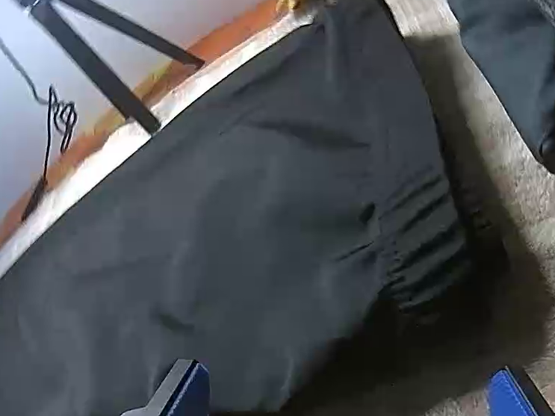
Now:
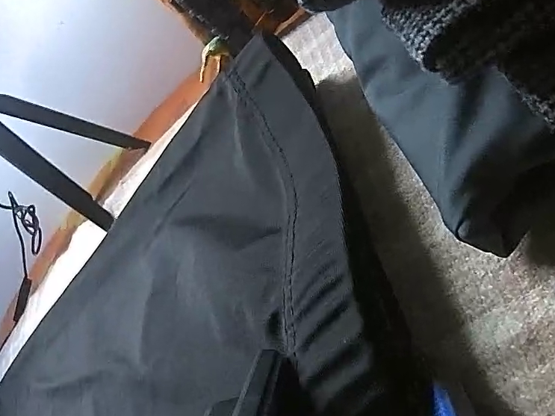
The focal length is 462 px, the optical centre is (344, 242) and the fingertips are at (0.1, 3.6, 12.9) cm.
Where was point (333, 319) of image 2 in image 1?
[427, 213]
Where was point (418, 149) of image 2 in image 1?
[510, 86]
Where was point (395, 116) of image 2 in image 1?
[490, 60]
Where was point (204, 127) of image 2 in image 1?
[295, 43]
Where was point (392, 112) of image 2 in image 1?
[488, 57]
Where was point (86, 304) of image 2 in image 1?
[121, 198]
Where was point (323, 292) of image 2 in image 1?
[415, 193]
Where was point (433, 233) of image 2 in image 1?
[501, 158]
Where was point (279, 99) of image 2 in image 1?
[378, 39]
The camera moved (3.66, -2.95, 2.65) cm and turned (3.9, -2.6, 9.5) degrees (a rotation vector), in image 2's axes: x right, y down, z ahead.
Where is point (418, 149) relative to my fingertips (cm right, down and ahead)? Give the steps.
In image 1: (510, 86)
Lens distortion: too large to triangulate
Estimated depth: about 12.3 cm
Right of the camera = (x - centre x) * depth / focal length = (418 - 344) * 12.3 / 462 = 2.0 cm
Down from the camera = (y - centre y) * depth / focal length = (149 - 242) * 12.3 / 462 = -2.5 cm
From the fingertips = (right, down, depth) - fingertips = (2.0, -2.5, 12.3) - (0.1, 3.6, 12.9) = (1.9, -6.1, -0.6) cm
Between the fingers? no
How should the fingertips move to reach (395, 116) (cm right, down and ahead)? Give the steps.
In image 1: (490, 60)
Lens distortion: too large to triangulate
Estimated depth: about 13.1 cm
Right of the camera = (x - centre x) * depth / focal length = (395 - 344) * 13.1 / 462 = 1.4 cm
Down from the camera = (y - centre y) * depth / focal length = (116 - 242) * 13.1 / 462 = -3.6 cm
From the fingertips = (right, down, depth) - fingertips = (1.4, -3.6, 13.1) - (0.1, 3.6, 12.9) = (1.3, -7.2, 0.2) cm
Between the fingers? no
